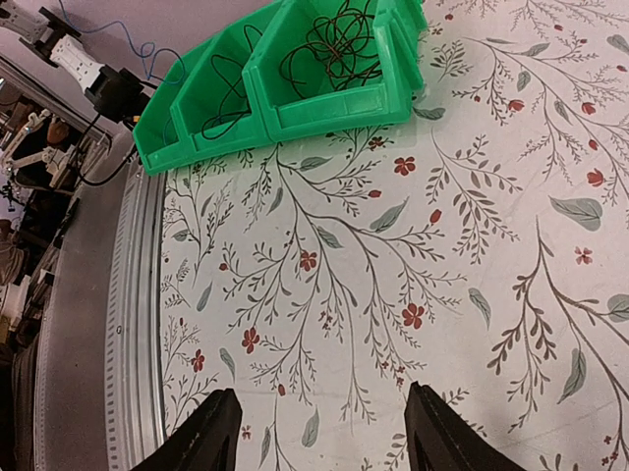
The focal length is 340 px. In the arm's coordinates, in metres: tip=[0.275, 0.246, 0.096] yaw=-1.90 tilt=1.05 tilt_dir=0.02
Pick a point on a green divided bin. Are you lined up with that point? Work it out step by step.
Green divided bin: at (162, 151)
Spot straight below the gripper: (408, 398)
Offset right in the image ≈ -0.249 m
Offset up in the image ≈ 0.278 m
Image right, in the arm's axes = (cos(yaw), sin(yaw)) = (cos(-1.90), sin(-1.90)) = (-0.323, -0.946)
Image up, in the arm's axes = (-sin(yaw), cos(yaw)) = (0.946, -0.323)
Move = offset right × image right + offset up × image up = -0.249 × (-0.323, -0.946) + 0.278 × (0.946, -0.323) = (0.343, 0.146) m
Target = tip + move = (0.275, 0.246) + (0.343, 0.146) = (0.618, 0.392) m
Length of the move = √(0.343² + 0.146²) = 0.373 m
Lined up (within 0.02 m)? 0.373 ≥ 0.02, so no
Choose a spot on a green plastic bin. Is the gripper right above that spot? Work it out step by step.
Green plastic bin: at (380, 102)
Spot straight below the gripper: (408, 398)
Offset right in the image ≈ 0.021 m, after correcting for the viewing angle (in raw pixels, the point is left of the landing spot)
Offset up in the image ≈ 0.180 m
Image right, in the arm's axes = (cos(yaw), sin(yaw)) = (cos(-1.90), sin(-1.90)) = (-0.323, -0.946)
Image up, in the arm's axes = (-sin(yaw), cos(yaw)) = (0.946, -0.323)
Move = offset right × image right + offset up × image up = 0.021 × (-0.323, -0.946) + 0.180 × (0.946, -0.323) = (0.163, -0.078) m
Target = tip + move = (0.275, 0.246) + (0.163, -0.078) = (0.438, 0.168) m
Length of the move = √(0.163² + (-0.078)²) = 0.181 m
Lined up (within 0.02 m)? 0.181 ≥ 0.02, so no
